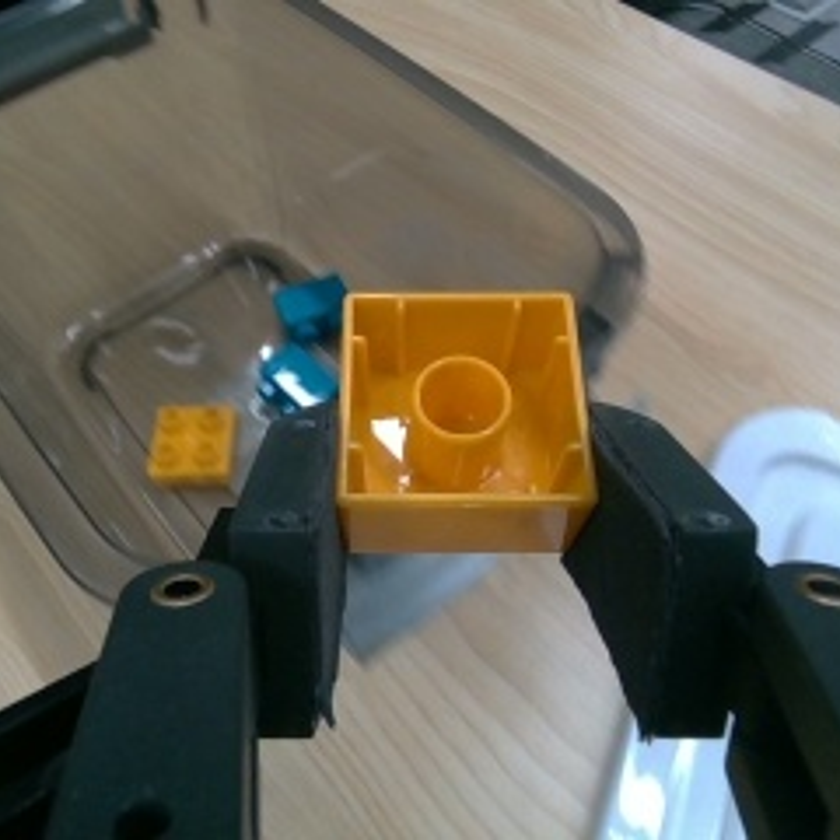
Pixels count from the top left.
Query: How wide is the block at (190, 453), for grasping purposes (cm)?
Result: 3.2
